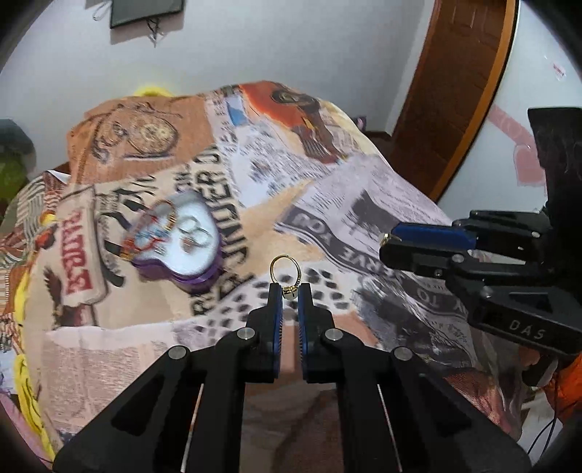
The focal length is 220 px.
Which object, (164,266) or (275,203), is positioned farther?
(275,203)

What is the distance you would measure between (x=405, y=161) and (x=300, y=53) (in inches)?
53.53

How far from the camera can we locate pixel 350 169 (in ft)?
1.097

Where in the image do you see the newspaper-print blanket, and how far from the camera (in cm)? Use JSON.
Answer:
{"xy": [364, 203], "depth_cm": 27.3}

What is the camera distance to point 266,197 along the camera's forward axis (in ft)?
0.859

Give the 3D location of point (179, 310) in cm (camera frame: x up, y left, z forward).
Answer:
(-6.8, 10.0, 17.3)

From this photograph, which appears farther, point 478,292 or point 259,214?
point 259,214

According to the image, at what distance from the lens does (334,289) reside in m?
0.172

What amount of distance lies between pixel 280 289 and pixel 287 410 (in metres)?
0.074

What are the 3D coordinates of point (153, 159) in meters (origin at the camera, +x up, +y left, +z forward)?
(0.156, 0.288, 0.382)

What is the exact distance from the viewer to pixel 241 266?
0.195 metres

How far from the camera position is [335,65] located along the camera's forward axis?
1.253 m

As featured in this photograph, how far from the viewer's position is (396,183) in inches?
13.40

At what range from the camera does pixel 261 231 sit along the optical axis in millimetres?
218

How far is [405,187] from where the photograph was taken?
0.338 m

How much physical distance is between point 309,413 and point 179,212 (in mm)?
210

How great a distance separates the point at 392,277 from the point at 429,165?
1929 millimetres

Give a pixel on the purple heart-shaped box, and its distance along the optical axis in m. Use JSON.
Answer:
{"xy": [174, 244], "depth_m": 0.189}

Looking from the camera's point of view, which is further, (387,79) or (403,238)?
(387,79)
